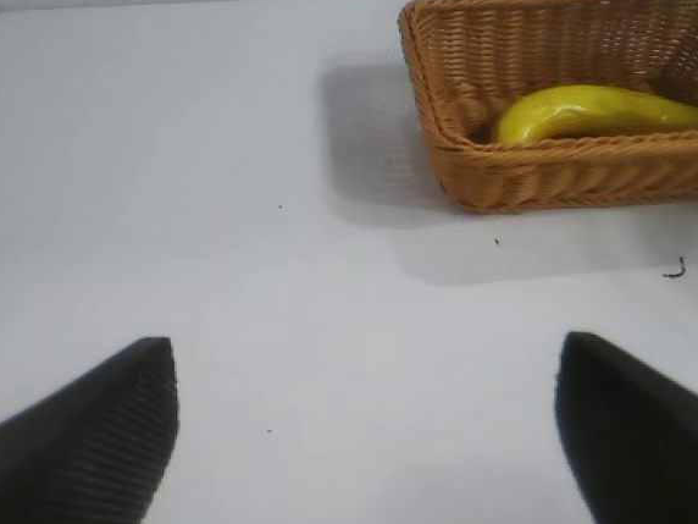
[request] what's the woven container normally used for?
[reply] holding or carrying items
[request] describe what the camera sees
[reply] A brown wicker basket holding a yellow banana sits on a white surface, with two dark gripper fingers at the bottom of the frame.
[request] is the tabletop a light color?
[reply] yes, it's whitish
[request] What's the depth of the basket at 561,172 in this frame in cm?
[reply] 38.2 centimetres
